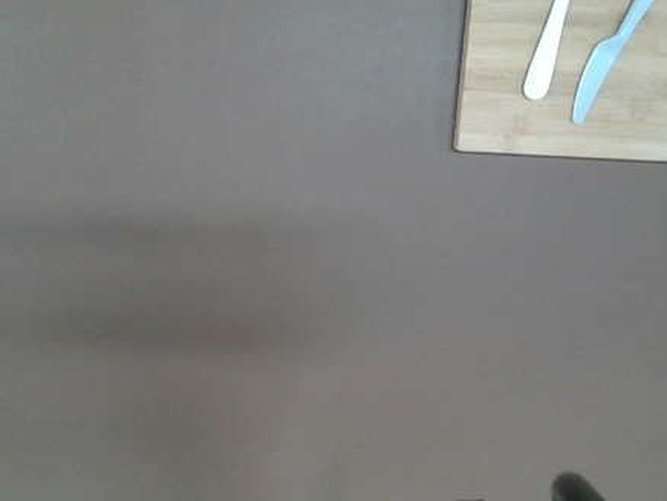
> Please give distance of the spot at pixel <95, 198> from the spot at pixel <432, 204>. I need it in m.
0.329 m
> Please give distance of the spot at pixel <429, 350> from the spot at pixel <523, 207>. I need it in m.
0.172 m
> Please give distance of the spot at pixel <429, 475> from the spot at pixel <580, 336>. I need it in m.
0.224 m
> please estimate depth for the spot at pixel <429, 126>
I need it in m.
0.571 m
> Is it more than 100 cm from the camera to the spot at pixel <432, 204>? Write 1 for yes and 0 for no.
0
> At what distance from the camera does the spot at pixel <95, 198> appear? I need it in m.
0.577 m
